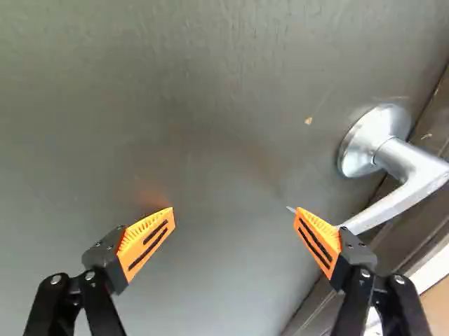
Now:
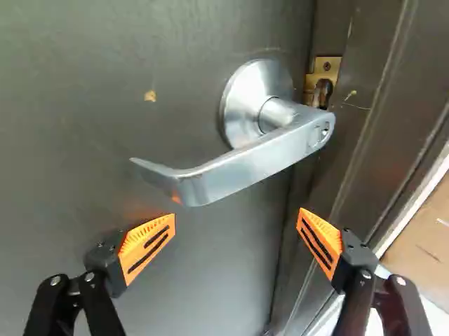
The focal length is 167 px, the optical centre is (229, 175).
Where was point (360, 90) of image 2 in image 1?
[435, 134]
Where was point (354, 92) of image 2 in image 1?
[431, 134]
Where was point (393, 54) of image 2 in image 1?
out of view
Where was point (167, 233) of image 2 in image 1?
moved
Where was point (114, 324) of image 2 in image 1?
on the gripper
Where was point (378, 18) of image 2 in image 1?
out of view
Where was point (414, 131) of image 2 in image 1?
out of view
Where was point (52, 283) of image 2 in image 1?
on the gripper
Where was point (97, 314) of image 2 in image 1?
on the gripper
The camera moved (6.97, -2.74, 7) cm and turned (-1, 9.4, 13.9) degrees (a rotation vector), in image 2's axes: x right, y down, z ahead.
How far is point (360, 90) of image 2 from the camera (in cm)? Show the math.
Same point in image 1: (435, 134)
Lens distortion: too large to triangulate
Estimated depth: about 13.4 cm
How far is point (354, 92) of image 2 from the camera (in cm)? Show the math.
Same point in image 1: (431, 134)
Lens distortion: too large to triangulate
Estimated depth: about 13.8 cm
